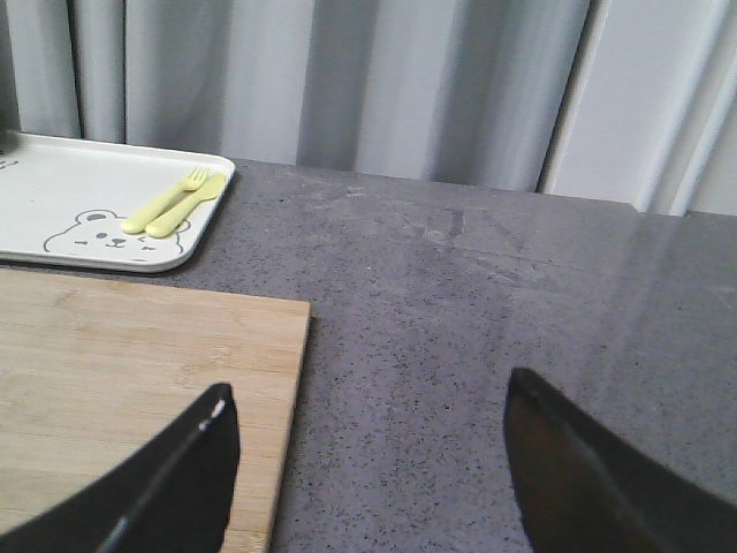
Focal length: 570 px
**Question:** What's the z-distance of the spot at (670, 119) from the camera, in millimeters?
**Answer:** 691

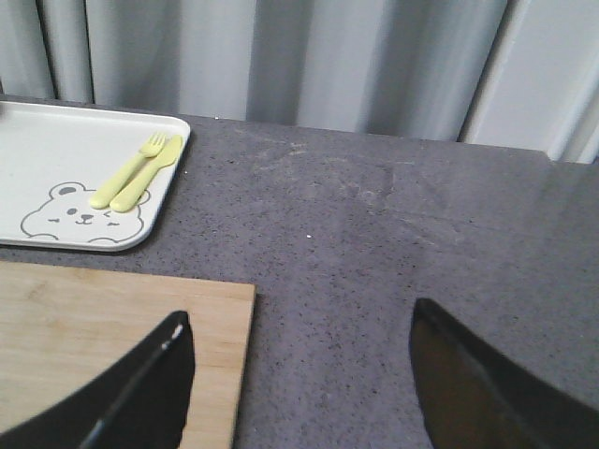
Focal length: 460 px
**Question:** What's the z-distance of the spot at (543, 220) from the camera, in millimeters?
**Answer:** 552

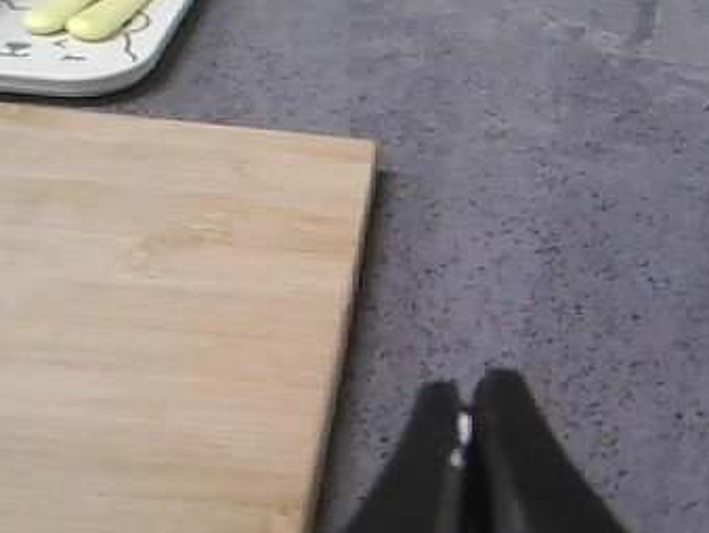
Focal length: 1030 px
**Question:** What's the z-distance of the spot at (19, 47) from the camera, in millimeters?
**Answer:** 514

